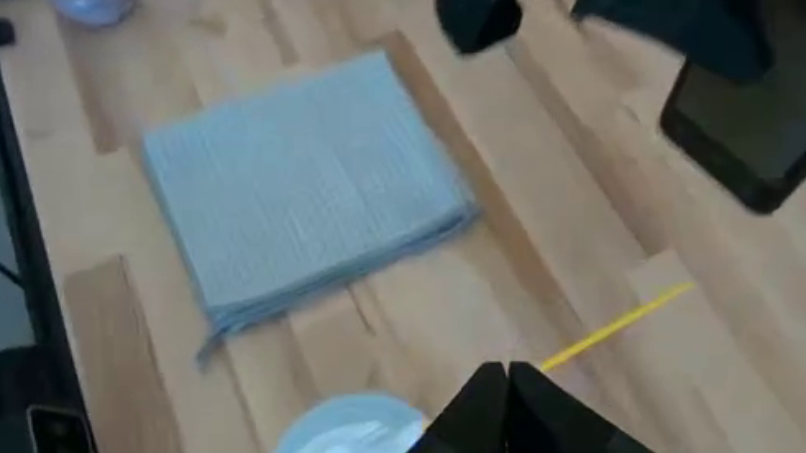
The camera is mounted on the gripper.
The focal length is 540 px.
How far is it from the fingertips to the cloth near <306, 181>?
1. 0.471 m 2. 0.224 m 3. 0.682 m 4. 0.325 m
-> 4.
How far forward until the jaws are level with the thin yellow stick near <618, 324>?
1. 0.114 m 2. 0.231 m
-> 2.
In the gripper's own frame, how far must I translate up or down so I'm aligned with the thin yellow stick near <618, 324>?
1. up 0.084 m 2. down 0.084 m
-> 2.
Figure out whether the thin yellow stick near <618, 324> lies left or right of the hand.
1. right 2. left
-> 1.
